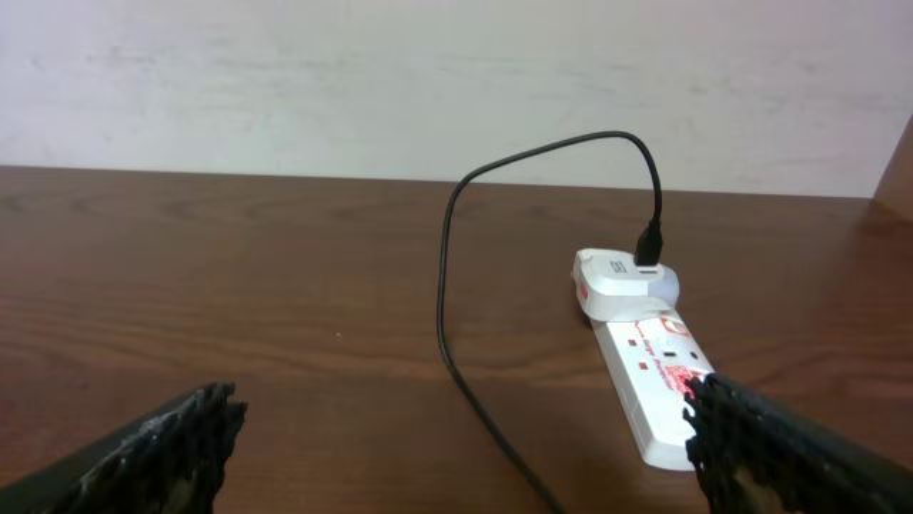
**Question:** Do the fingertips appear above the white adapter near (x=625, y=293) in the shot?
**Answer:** no

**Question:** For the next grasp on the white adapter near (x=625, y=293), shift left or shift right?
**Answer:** right

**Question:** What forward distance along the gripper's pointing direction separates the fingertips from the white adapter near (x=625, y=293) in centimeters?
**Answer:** 22.0

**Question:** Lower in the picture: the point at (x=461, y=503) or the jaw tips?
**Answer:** the point at (x=461, y=503)

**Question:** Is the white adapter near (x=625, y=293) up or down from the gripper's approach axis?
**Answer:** down

